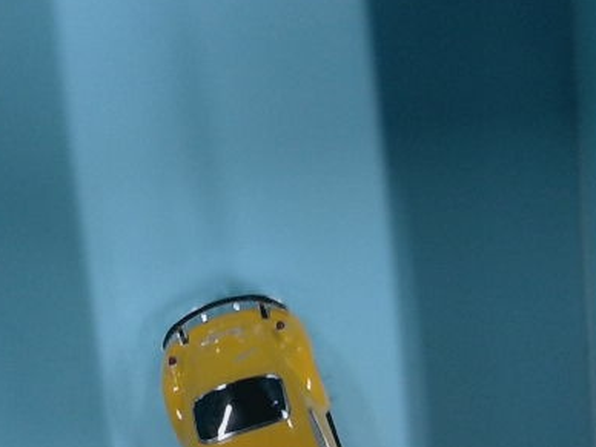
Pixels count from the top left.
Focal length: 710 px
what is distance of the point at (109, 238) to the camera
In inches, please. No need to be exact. 9 in
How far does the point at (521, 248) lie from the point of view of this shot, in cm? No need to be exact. 23 cm
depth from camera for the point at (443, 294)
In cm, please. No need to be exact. 23 cm
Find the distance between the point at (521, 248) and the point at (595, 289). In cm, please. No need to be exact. 3 cm
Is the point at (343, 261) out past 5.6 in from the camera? Yes
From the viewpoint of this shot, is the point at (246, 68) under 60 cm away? Yes
